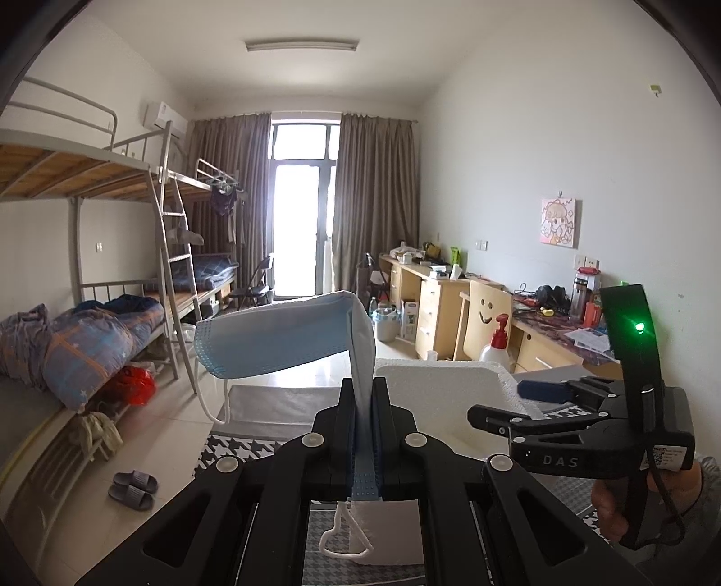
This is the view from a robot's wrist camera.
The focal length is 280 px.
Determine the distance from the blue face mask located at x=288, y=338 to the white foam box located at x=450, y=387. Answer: roughly 0.23 metres
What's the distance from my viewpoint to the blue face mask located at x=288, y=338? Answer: roughly 0.13 metres
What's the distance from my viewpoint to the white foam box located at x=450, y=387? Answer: roughly 0.30 metres
